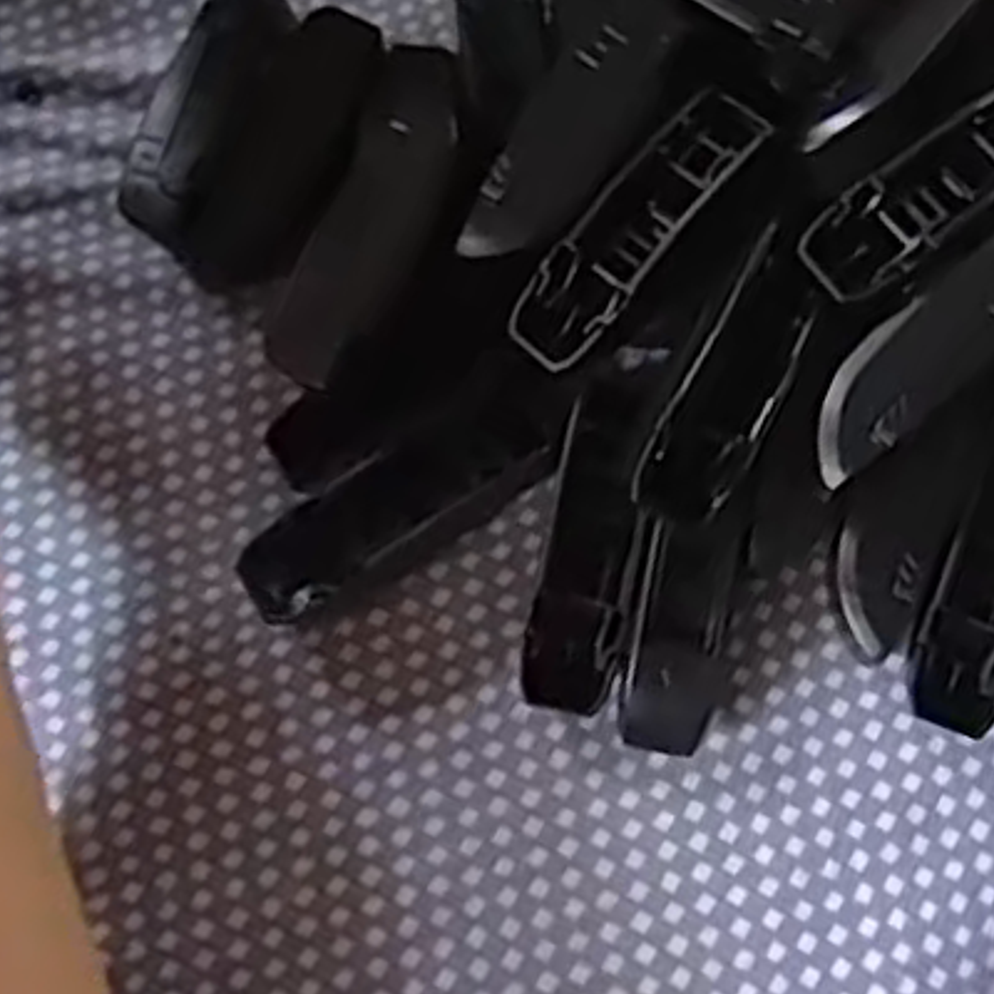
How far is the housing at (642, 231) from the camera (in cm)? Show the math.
Opposite edges: (739, 97), (529, 358)
Real size ≈ 5.7 cm
Apparent size = √((739 − 529)² + (358 − 97)²) = 335 px
Focal length ≈ 1400 px
Depth = focal length × real size ÷ apparent size = 1400 × 5.7 ÷ 335 = 23.8 cm
